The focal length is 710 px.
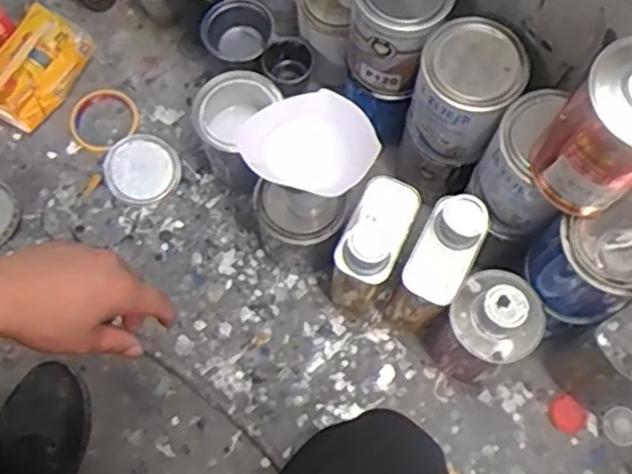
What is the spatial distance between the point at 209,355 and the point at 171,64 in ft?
1.42

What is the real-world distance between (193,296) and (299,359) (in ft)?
0.53

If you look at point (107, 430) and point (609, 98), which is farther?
point (107, 430)

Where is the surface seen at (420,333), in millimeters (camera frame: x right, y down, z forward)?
(133, 122, 904)

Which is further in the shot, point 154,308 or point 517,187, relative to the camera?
point 517,187

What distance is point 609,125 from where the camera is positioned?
55.3 centimetres

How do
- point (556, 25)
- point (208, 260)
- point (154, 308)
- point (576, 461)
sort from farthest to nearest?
point (208, 260), point (576, 461), point (556, 25), point (154, 308)

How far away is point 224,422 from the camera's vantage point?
871 mm

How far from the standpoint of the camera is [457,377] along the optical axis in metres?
0.88

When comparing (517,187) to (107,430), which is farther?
(107,430)

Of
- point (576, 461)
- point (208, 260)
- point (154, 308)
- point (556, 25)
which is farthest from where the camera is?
point (208, 260)

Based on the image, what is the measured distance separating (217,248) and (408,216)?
0.30 metres

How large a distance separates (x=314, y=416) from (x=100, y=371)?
10.67 inches

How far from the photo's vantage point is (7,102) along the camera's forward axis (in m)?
0.99

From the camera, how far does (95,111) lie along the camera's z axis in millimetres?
1019

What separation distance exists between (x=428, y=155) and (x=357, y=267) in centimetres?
18.4

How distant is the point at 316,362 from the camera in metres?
0.90

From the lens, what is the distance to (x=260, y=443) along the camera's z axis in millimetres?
860

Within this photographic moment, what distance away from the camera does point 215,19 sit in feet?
3.11

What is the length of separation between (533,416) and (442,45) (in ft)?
1.51

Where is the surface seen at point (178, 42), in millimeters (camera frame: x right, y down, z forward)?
(-204, -290, 1062)

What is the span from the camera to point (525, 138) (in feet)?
2.30

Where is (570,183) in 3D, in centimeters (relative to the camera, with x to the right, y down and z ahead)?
(22.5, -4.7, 62.6)
